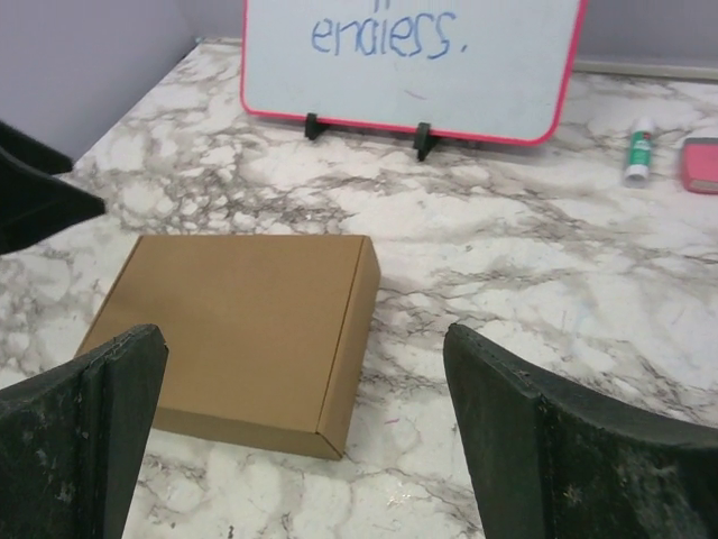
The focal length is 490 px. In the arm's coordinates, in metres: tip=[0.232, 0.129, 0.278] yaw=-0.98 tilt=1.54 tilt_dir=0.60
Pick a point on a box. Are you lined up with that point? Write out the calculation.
Box: at (233, 314)
Going straight down, the gripper lands at: (415, 518)
Gap right in the image ≈ -0.132 m
Gap up in the image ≈ 0.159 m
Image right, in the arm's axes = (cos(yaw), sin(yaw)) = (cos(-0.98), sin(-0.98)) = (0.557, -0.830)
Image up, in the arm's axes = (-sin(yaw), cos(yaw)) = (0.830, 0.557)
Move = gap right × image right + gap up × image up = -0.132 × (0.557, -0.830) + 0.159 × (0.830, 0.557) = (0.058, 0.198) m
Target = tip + move = (0.232, 0.129) + (0.058, 0.198) = (0.290, 0.327) m
Distance to move = √(0.058² + 0.198²) = 0.206 m
Lined up (within 0.02 m)? 0.206 ≥ 0.02, so no
